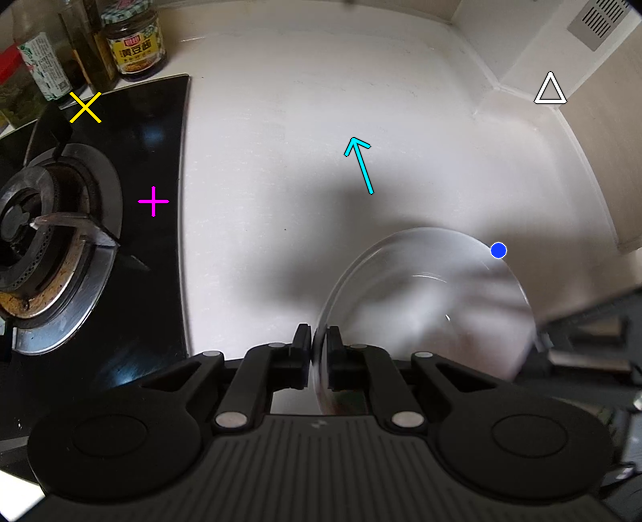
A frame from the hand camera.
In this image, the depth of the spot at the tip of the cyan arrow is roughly 10.8 in.
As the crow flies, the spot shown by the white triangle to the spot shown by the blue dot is 10.7 in.
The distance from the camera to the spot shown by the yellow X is 9.0 in.
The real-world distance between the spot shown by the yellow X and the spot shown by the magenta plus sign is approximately 7.2 in.
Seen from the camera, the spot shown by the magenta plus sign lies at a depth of 8.5 in.
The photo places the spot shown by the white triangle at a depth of 10.7 in.
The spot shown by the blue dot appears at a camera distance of 10.7 in.
